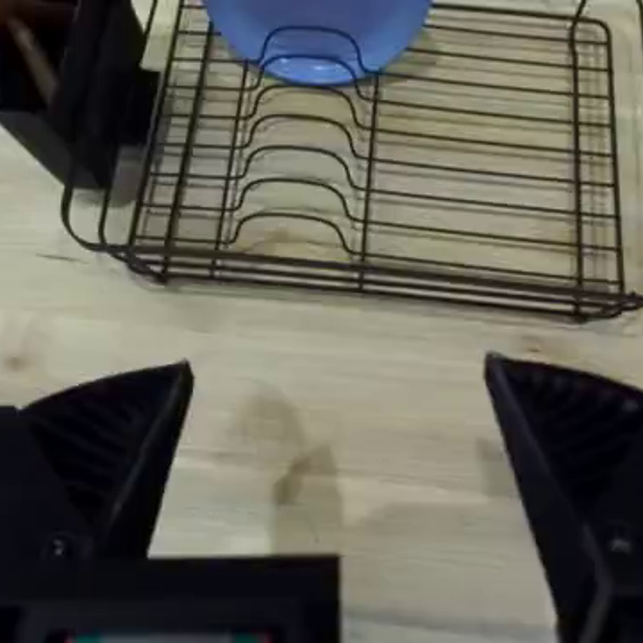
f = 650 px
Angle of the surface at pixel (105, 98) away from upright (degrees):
2
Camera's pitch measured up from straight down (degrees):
17
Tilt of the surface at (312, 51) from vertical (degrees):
35
